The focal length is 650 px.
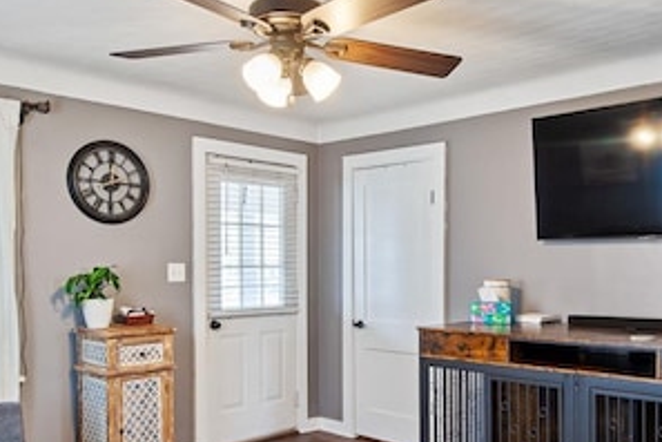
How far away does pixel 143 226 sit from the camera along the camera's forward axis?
4267 millimetres

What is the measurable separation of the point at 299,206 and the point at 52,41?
220 centimetres

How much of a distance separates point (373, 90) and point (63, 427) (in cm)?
277

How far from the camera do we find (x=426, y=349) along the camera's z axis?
3.47 m

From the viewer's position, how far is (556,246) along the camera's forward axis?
3.81m

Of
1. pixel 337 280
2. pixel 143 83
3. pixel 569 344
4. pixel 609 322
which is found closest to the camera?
pixel 569 344

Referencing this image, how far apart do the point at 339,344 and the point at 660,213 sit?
8.51ft

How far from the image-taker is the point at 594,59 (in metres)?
3.50

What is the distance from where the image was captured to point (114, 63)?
3820 millimetres

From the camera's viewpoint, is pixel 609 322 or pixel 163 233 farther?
pixel 163 233

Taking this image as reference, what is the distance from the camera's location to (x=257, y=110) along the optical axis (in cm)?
481

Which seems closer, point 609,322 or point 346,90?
point 609,322

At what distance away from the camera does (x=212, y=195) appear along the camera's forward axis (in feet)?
15.2

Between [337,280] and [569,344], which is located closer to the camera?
[569,344]

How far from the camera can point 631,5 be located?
2.80 meters

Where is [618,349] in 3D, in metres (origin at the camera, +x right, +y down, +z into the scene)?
(1.26, 0.56, 2.72)

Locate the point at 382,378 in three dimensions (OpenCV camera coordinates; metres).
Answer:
(0.39, 1.18, 4.74)

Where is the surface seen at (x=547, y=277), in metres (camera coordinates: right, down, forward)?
(1.32, 0.35, 3.84)

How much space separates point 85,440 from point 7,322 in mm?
840

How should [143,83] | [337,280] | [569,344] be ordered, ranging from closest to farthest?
[569,344], [143,83], [337,280]

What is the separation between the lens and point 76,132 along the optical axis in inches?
158

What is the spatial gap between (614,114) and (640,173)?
35 centimetres

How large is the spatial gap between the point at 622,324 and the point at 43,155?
11.1 feet
